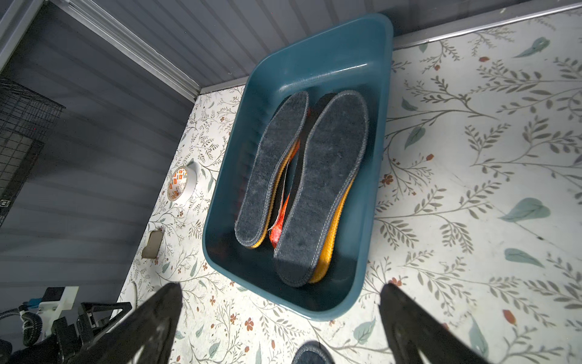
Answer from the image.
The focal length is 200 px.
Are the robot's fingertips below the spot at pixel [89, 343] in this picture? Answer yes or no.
No

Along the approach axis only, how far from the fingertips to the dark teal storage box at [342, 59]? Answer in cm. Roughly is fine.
31 centimetres

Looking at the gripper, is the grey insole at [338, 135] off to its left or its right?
Right

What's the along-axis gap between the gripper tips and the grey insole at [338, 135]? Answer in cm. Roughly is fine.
21 centimetres

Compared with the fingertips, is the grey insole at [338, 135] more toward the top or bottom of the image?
Top

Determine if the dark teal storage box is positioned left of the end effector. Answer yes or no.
No

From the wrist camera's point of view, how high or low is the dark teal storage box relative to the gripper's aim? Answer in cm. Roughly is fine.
Up: 10 centimetres

